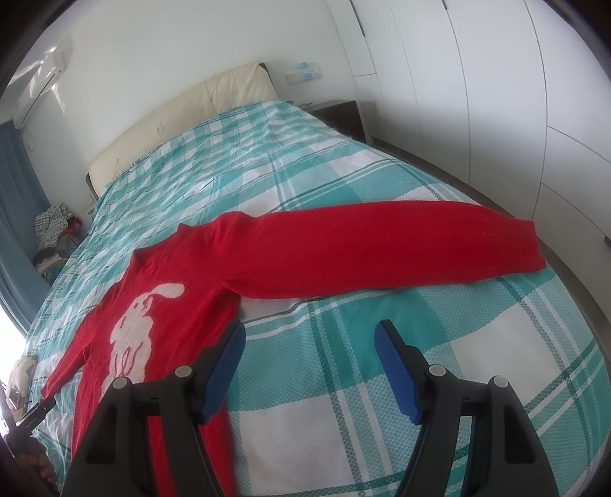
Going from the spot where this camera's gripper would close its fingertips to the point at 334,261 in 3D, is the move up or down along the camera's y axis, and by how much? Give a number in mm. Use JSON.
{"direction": "up", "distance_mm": 38}

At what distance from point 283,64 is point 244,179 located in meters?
1.50

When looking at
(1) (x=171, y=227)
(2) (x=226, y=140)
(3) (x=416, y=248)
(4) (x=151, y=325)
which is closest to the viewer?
(3) (x=416, y=248)

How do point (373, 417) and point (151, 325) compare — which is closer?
point (373, 417)

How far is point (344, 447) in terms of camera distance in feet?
0.41

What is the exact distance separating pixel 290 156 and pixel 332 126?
1.09 meters

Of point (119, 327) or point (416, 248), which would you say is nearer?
point (416, 248)

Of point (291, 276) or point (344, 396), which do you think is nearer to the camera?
point (344, 396)

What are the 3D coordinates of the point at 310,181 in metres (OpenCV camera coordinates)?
(0.002, -0.132, 0.362)

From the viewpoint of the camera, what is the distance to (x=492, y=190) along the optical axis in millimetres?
764

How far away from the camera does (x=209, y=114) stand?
1.24m

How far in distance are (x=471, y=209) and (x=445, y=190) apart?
1.86 inches

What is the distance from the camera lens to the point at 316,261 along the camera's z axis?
0.779 feet

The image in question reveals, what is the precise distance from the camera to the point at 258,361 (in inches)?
7.60

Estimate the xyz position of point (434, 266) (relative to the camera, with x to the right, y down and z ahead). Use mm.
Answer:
(113, 2, 190)

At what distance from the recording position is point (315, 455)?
124 mm

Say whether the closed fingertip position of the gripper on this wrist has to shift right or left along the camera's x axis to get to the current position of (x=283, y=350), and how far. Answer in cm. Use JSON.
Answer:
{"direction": "left", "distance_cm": 2.3}

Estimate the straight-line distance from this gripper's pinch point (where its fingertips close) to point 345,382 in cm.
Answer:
6.5

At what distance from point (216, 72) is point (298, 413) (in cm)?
194.0

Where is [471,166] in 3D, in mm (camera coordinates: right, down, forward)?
(756, -451, 836)

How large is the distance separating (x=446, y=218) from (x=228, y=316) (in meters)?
0.25

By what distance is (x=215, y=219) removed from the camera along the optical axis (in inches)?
16.15

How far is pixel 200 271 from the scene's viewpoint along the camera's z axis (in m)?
0.30

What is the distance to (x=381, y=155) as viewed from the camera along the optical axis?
1.135ft

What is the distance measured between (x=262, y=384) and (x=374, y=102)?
6.069ft

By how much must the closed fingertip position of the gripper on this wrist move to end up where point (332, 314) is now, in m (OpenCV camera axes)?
(0.019, 0.008, 0.073)

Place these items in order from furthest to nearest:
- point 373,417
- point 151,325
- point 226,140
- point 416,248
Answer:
point 226,140 → point 151,325 → point 416,248 → point 373,417
